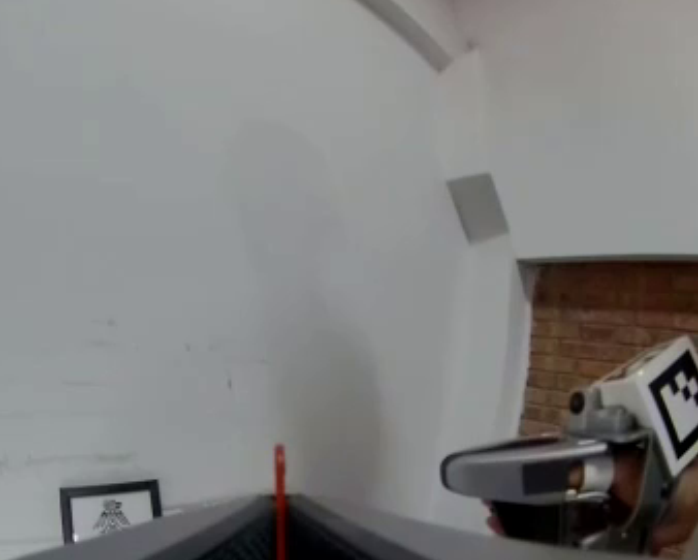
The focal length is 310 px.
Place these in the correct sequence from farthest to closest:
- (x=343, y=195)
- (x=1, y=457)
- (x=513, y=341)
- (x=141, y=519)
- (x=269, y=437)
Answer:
(x=513, y=341) → (x=343, y=195) → (x=269, y=437) → (x=141, y=519) → (x=1, y=457)

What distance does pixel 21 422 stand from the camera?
230mm

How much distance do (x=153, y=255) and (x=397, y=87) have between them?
85.6cm

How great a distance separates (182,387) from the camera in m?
0.41

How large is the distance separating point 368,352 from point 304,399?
8.08 inches

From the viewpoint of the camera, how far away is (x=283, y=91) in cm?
60.8

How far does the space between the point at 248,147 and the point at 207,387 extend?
42.7 centimetres

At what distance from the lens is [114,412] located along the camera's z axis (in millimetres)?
328

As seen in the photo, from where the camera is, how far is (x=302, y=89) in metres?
0.65

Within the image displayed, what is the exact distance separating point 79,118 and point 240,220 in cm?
29.8

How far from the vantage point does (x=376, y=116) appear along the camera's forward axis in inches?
32.34

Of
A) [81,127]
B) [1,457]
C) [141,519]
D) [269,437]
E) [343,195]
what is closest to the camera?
[1,457]

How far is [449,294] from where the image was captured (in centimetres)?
100.8

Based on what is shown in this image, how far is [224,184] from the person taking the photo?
49.7 cm

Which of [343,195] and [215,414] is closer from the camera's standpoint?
[215,414]

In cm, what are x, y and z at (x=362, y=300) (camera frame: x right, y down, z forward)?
(3.1, 4.6, 71.4)

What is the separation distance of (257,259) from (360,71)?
2.015ft

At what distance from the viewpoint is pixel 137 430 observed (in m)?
0.35

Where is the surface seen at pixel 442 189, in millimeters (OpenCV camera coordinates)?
(302, -291, 1031)

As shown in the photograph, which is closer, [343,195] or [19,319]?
[19,319]

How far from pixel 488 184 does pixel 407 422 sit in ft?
2.40

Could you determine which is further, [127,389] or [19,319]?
[127,389]

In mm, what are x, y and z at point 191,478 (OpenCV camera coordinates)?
(-248, 321, 392)
